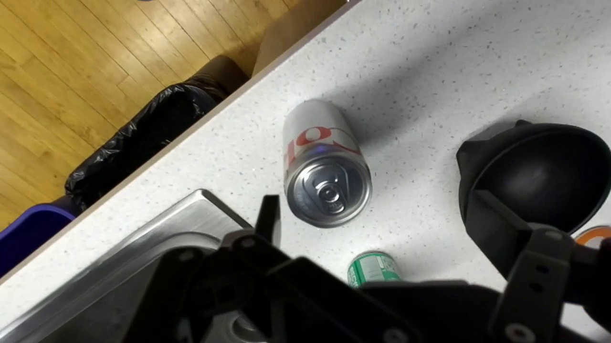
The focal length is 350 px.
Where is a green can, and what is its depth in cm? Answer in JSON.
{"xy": [374, 267], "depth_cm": 35.7}
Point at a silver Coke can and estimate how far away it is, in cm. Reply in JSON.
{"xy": [330, 190], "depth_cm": 21.6}
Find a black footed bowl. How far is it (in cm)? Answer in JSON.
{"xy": [544, 176], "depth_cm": 32.9}
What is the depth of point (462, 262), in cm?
40.2
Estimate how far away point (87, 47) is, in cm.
106.2
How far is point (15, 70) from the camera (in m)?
1.079
